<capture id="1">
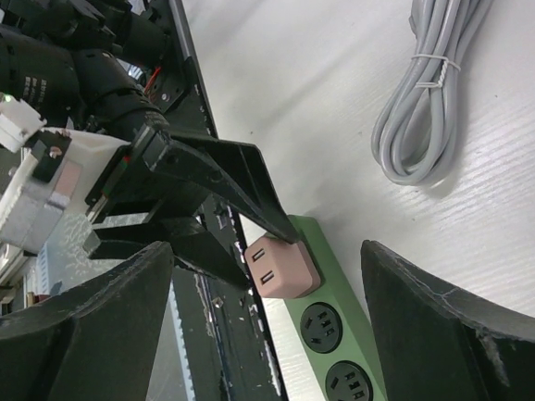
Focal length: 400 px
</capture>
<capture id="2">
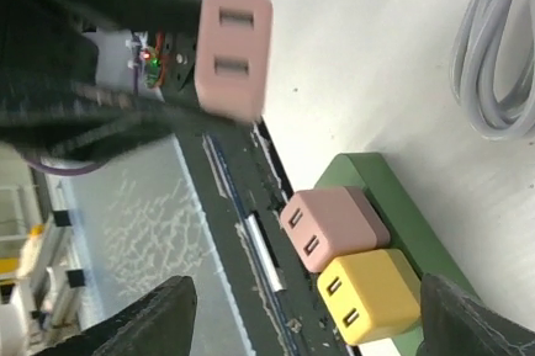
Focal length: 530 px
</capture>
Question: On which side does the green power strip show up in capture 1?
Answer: right

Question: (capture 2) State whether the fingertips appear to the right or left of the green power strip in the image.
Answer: left

